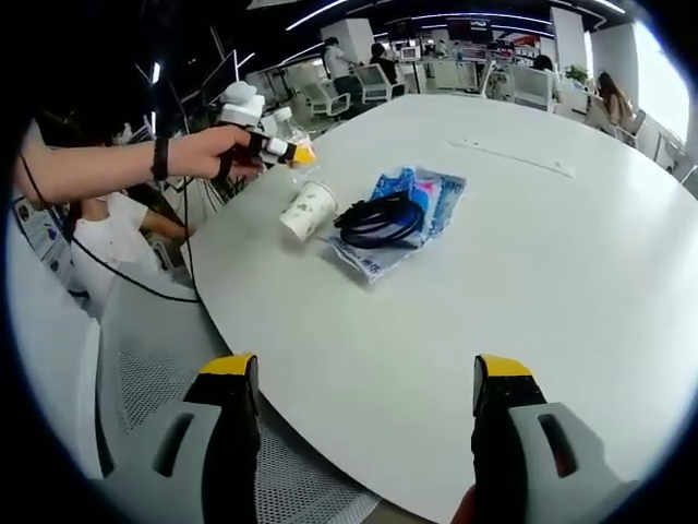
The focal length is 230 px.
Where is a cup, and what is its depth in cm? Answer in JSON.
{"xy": [313, 206], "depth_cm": 31.8}
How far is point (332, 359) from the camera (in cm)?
21.3
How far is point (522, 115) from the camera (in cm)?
54.9
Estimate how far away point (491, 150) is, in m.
0.407
